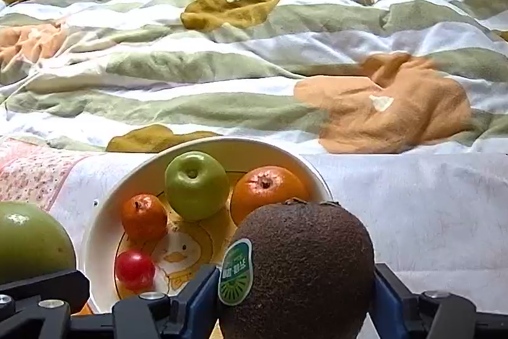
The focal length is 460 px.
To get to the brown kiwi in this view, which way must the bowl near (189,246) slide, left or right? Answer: Right
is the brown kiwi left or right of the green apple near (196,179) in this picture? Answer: Right
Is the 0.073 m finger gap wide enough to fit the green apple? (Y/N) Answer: Y
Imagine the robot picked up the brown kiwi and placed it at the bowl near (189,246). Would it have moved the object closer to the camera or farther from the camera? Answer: Farther
